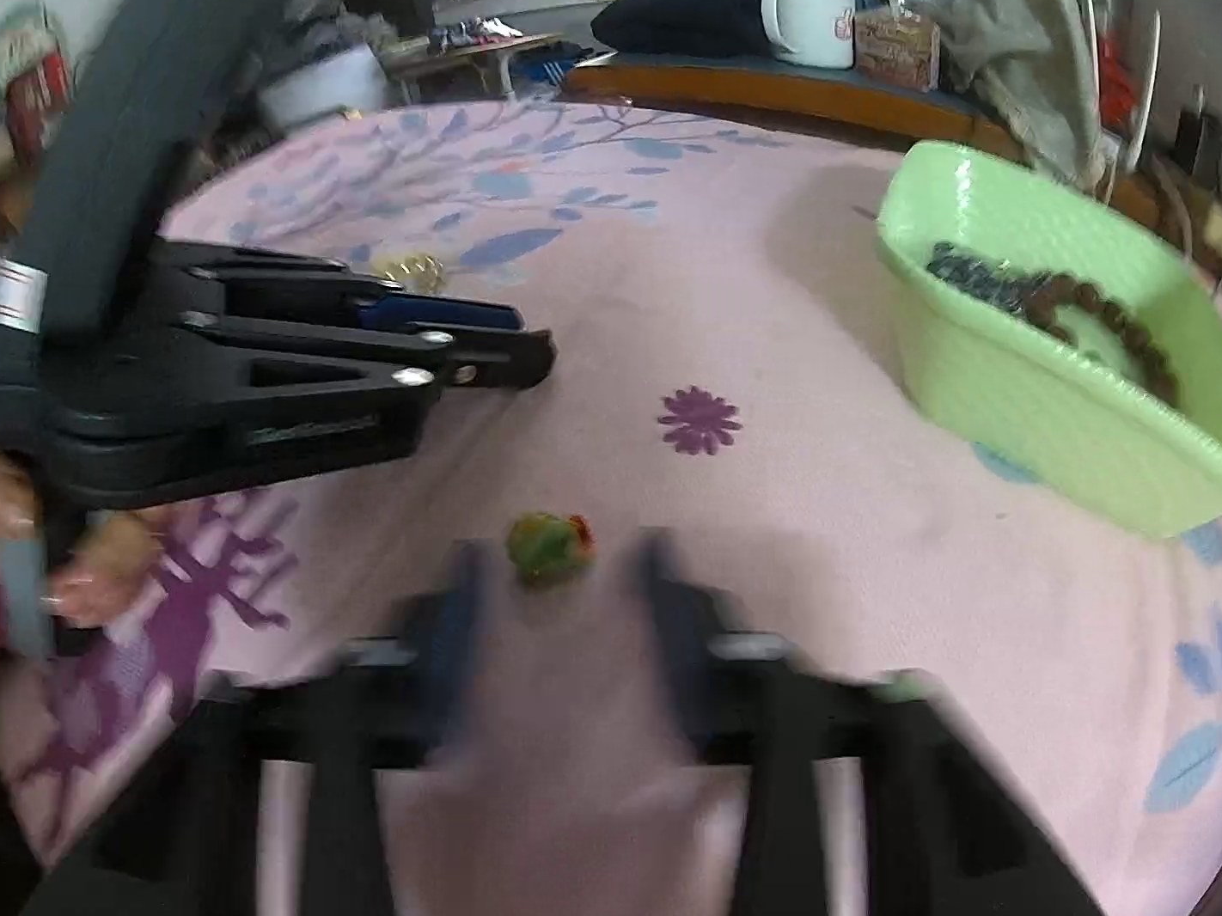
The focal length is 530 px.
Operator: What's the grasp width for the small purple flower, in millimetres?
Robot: about 22 millimetres
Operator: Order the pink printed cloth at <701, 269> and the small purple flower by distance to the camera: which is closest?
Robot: the small purple flower
